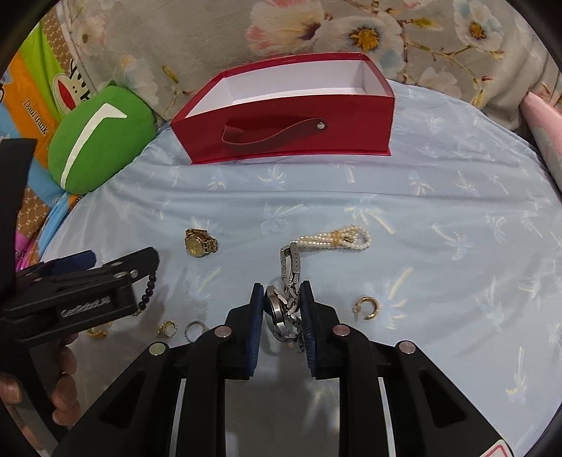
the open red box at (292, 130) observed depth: 253 mm.
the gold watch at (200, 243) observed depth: 201 mm.
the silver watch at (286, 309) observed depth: 115 mm.
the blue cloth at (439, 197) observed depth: 203 mm.
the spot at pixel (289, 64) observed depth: 361 mm.
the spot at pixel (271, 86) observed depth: 415 mm.
